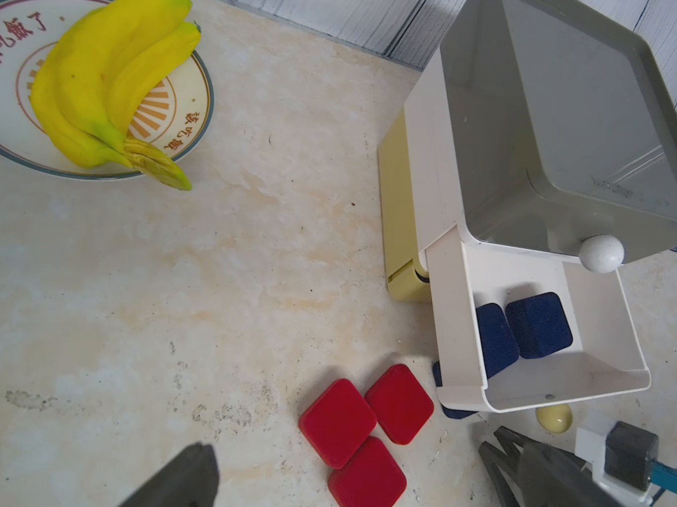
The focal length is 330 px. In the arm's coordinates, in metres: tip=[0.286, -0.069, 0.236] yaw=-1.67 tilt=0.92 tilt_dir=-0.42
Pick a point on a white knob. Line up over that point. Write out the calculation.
White knob: pixel (601, 250)
Where the gripper would land: (260, 425)
Gap right in the picture ≈ 0.213 m
Gap up in the picture ≈ 0.116 m
Picture right, in the arm's axes = (cos(yaw), sin(yaw)) = (cos(-1.67), sin(-1.67)) = (-0.099, -0.995)
Picture up, in the arm's axes = (-sin(yaw), cos(yaw)) = (0.995, -0.099)
Move = gap right × picture right + gap up × picture up = 0.213 × (-0.099, -0.995) + 0.116 × (0.995, -0.099) = (0.094, -0.223) m
Goal = tip + move = (0.286, -0.069) + (0.094, -0.223) = (0.380, -0.292) m
Length of the move = √(0.094² + (-0.223)²) = 0.242 m
Lined up before moving (within 0.02 m)? 0.242 ≥ 0.02, so no
